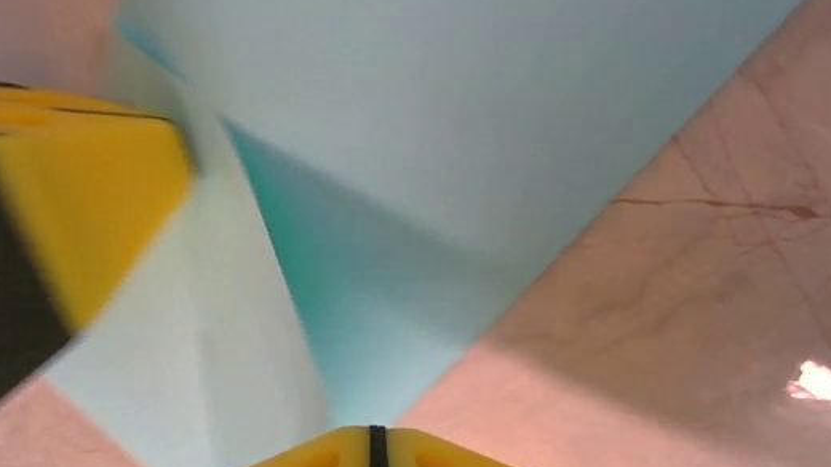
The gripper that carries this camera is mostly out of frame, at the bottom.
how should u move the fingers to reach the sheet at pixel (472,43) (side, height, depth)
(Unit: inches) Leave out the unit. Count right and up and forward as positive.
(+0.5, +2.2, +0.9)
